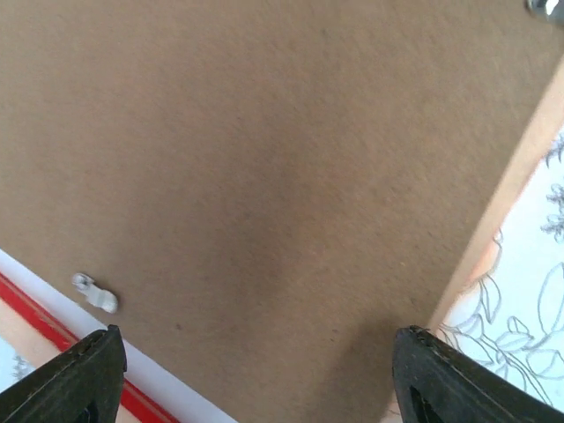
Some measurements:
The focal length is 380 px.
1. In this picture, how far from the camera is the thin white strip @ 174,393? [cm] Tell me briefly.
The thin white strip @ 174,393 is at a depth of 14.2 centimetres.
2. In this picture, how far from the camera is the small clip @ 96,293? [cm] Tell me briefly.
The small clip @ 96,293 is at a depth of 14.3 centimetres.
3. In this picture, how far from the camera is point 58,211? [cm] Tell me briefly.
Point 58,211 is at a depth of 15.1 centimetres.
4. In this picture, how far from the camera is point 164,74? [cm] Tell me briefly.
Point 164,74 is at a depth of 13.1 centimetres.
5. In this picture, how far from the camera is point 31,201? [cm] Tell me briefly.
Point 31,201 is at a depth of 15.7 centimetres.
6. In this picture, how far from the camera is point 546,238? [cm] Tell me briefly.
Point 546,238 is at a depth of 11.4 centimetres.
